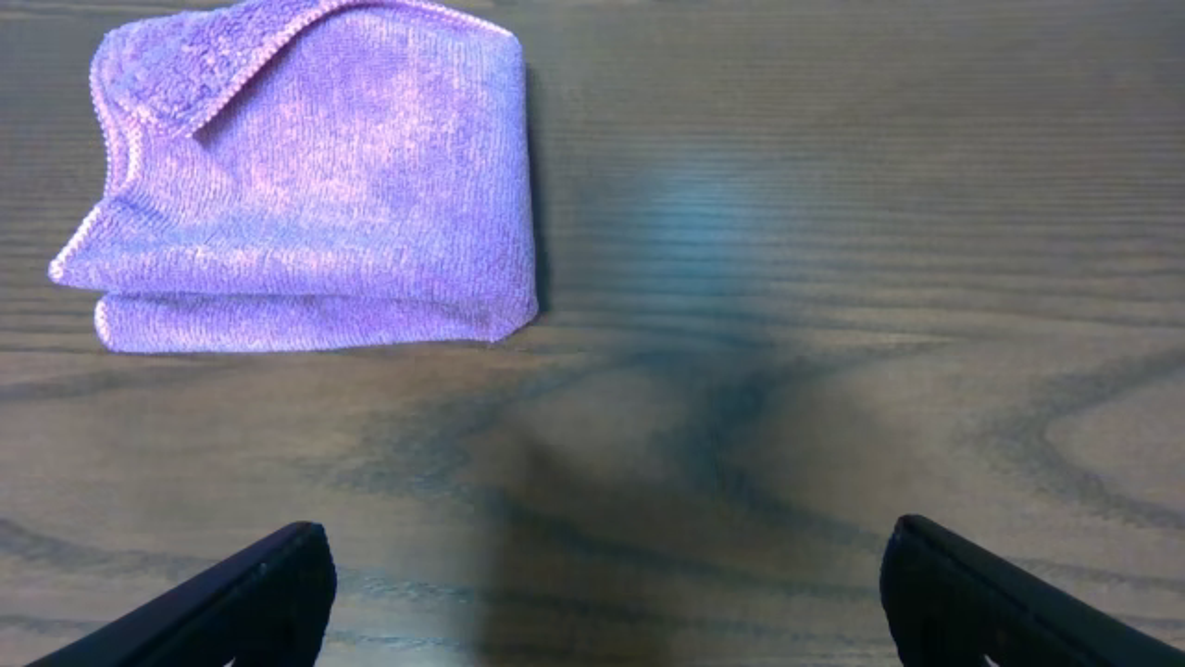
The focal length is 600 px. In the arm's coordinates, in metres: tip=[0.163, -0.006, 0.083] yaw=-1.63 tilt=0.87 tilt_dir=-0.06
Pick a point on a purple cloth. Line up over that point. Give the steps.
Purple cloth: at (306, 223)
Where the gripper would land: (591, 574)
Offset right in the picture ≈ -0.095 m
Offset up in the picture ≈ 0.105 m
Picture right, in the arm's axes = (cos(yaw), sin(yaw)) = (cos(-1.63), sin(-1.63)) = (-0.059, -0.998)
Picture up, in the arm's axes = (-sin(yaw), cos(yaw)) = (0.998, -0.059)
Move = offset right * picture right + offset up * picture up = -0.095 * (-0.059, -0.998) + 0.105 * (0.998, -0.059) = (0.110, 0.089) m
Goal = tip + move = (0.163, -0.006) + (0.110, 0.089) = (0.273, 0.083) m
Distance to move = sqrt(0.110^2 + 0.089^2) = 0.141 m
Lined up before moving (within 0.02 m)? 0.141 >= 0.02, so no
